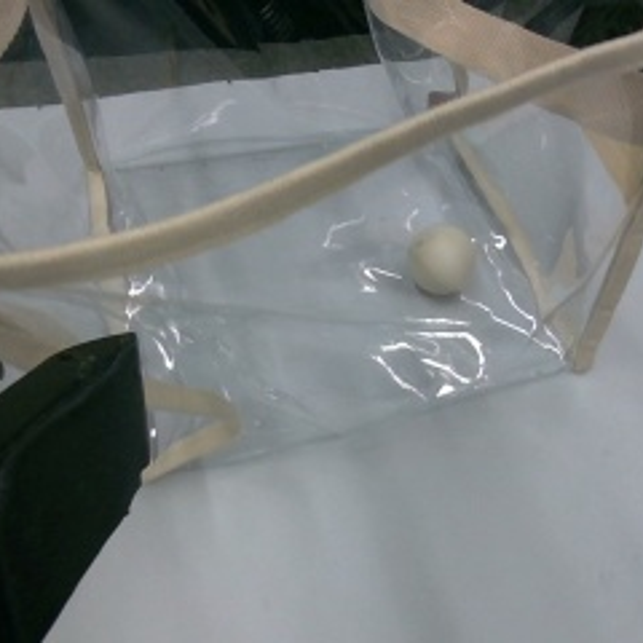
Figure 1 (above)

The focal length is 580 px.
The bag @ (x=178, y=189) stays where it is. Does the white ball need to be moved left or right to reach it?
left

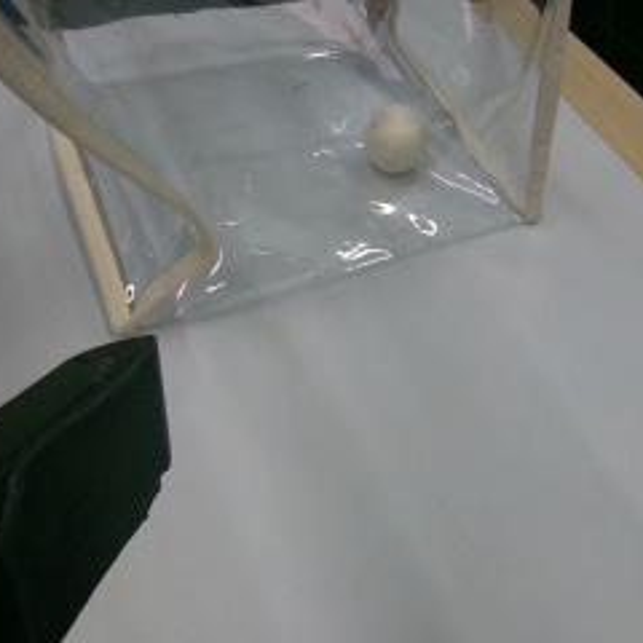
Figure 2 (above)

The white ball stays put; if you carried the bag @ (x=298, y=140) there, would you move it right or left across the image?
right

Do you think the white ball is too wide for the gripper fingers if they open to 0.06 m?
No.

